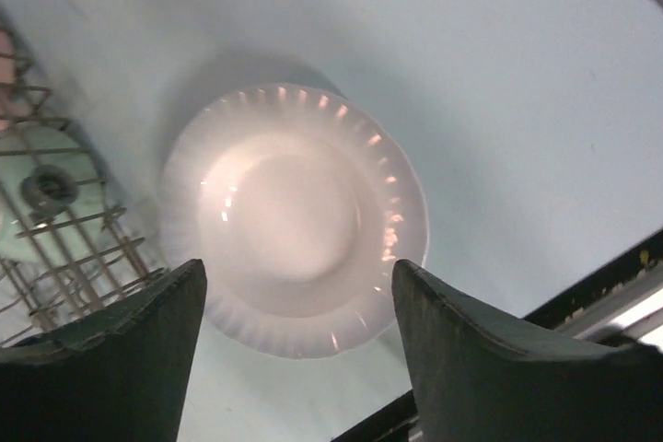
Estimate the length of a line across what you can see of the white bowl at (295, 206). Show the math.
Physical size ≈ 17.8 cm
Edge pixels: (230, 336), (350, 104)
Size in pixels = √((350 − 230)² + (336 − 104)²) = 261 px
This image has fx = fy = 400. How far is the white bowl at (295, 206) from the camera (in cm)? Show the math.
Depth = focal length × physical size ÷ size in pixels = 400 × 17.8 ÷ 261 = 27.3 cm
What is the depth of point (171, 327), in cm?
11.2
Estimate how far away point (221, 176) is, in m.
0.279
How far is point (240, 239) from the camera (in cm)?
29.5
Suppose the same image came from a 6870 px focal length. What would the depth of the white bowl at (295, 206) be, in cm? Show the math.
Depth = focal length × physical size ÷ size in pixels = 6870 × 17.8 ÷ 261 = 468.5 cm
